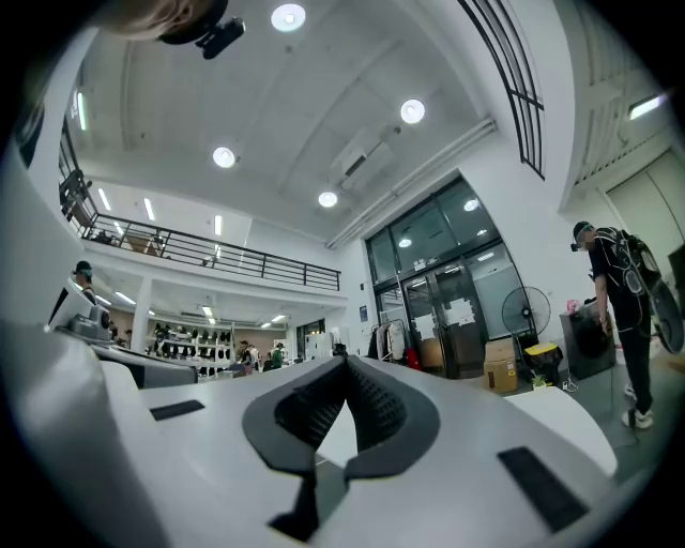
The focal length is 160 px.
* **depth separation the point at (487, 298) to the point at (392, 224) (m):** 2.55
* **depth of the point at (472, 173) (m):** 3.07
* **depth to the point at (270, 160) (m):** 4.32
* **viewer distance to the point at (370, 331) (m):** 4.81
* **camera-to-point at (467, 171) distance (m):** 3.18
